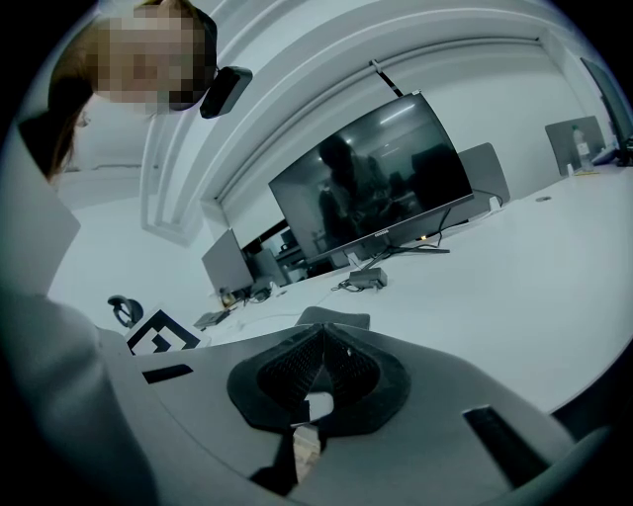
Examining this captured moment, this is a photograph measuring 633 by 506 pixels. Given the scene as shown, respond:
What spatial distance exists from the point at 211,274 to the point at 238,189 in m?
0.765

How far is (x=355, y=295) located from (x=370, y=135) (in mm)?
457

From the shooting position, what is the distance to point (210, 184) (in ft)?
3.440

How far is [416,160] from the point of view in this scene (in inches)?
13.23

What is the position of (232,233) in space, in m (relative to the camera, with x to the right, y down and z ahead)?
(-0.514, -0.110, 0.774)

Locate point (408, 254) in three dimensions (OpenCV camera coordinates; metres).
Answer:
(0.281, 0.005, 0.451)

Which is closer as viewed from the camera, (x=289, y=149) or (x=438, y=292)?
(x=438, y=292)

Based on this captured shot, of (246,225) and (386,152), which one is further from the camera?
(246,225)

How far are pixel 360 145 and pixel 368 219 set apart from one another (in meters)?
0.227

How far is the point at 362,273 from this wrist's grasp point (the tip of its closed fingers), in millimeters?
278

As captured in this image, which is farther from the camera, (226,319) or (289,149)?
(289,149)

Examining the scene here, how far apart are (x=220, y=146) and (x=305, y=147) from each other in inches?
28.46

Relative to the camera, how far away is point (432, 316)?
0.188 metres

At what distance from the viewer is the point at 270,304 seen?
63.0 centimetres

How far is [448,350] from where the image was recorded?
4.93 inches

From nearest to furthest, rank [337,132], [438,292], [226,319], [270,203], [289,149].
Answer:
[438,292] → [337,132] → [226,319] → [289,149] → [270,203]

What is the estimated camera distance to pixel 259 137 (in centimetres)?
85.8

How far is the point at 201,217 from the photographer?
1210 millimetres

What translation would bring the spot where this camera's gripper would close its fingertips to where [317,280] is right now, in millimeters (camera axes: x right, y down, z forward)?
(-16, 73, 578)

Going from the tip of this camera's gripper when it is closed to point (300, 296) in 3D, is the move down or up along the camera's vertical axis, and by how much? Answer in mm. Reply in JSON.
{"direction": "down", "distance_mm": 119}

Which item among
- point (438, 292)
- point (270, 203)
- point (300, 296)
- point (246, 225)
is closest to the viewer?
point (438, 292)

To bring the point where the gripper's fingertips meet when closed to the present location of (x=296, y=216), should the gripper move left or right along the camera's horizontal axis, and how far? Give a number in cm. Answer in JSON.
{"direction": "left", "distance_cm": 9.2}

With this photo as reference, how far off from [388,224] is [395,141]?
245 millimetres

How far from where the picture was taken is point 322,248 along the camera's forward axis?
0.538m

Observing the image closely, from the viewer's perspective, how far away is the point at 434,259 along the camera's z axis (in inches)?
13.29

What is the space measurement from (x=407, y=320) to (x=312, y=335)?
0.195m

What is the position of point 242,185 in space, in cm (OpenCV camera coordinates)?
(-69.2, -58.5, 113.6)
